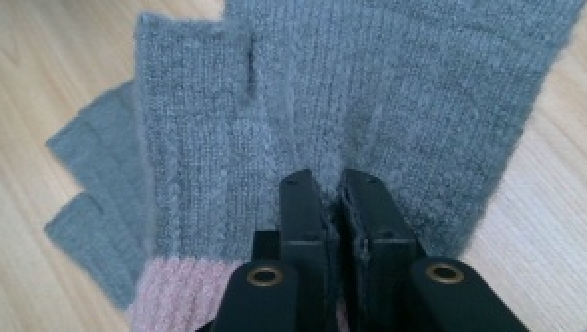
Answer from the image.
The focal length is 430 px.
- How far does the point at (92, 94) lie from the point of view of this shot? Measure in cm. A rough figure will do. Don't use digits.
- twenty-five centimetres
- Work out how far the point at (58, 261) is from the camera's viewpoint. Measure in cm. A rough figure will do. Don't use digits.
- twenty-three centimetres
- Is the point at (84, 271) nearer to the point the photo was taken from than the point at (396, 134)? (yes/no)
- no
- How far is the point at (562, 134) to the point at (396, 134)? Measure in cm. A rough figure will do. Don't use digits.
- sixteen centimetres
- Which of the point at (400, 323) and the point at (562, 134) is at the greater distance from the camera?
- the point at (562, 134)
- How far is the point at (58, 261) from the point at (92, 94)? Measure in cm. A rough figure will do. Don't use digits.
- nine centimetres
- Looking at this photo, what's the depth of the point at (32, 245)? Measure in cm. A rough figure will do. Don't use digits.
- twenty-three centimetres
- Not the pixel distance, the real one: how far is the point at (84, 271) from the point at (32, 245)? Measure in cm. A rough figure will do. Don't use digits.
- three centimetres
